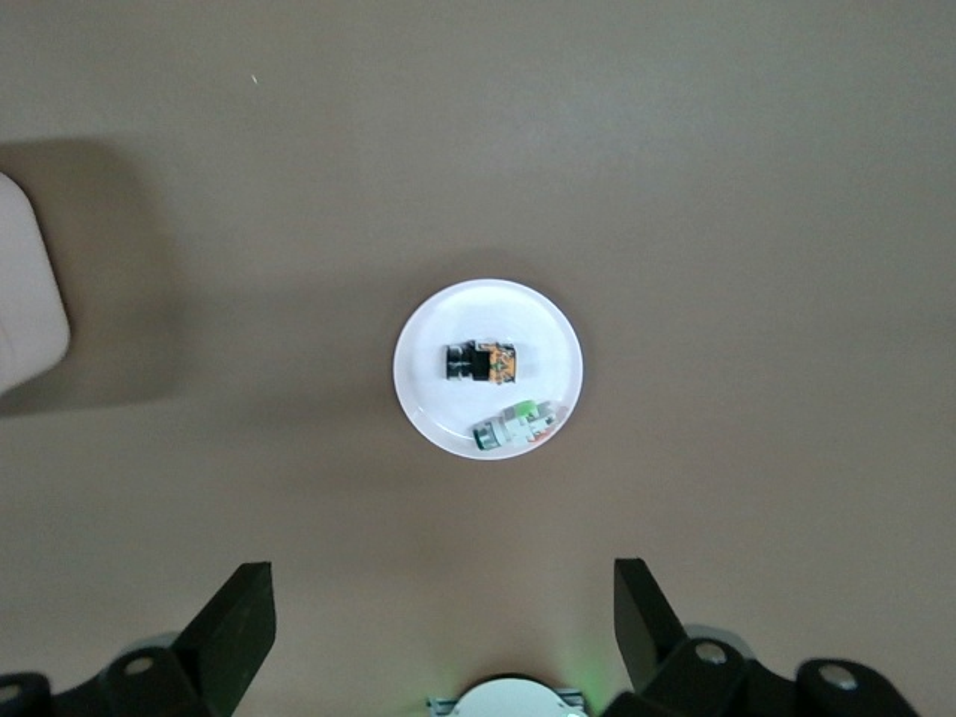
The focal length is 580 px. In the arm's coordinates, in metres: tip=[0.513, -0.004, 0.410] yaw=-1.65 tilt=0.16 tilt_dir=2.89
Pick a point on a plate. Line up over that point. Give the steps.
Plate: at (483, 309)
Going straight down, the gripper lands at: (476, 309)
Error right in the picture ≈ 0.006 m
Error up in the picture ≈ -0.001 m
Picture right, in the arm's axes = (cos(yaw), sin(yaw)) = (cos(-1.65), sin(-1.65)) = (-0.079, -0.997)
Picture up, in the arm's axes = (-sin(yaw), cos(yaw)) = (0.997, -0.079)
Move = error right × picture right + error up × picture up = 0.006 × (-0.079, -0.997) + (-0.001) × (0.997, -0.079) = (-0.001, -0.006) m
Goal = tip + move = (0.513, -0.004) + (-0.001, -0.006) = (0.512, -0.010) m
Length of the move = √((-0.001)² + (-0.006)²) = 0.006 m
Lined up to begin with (within 0.02 m)? 0.006 < 0.02, so yes
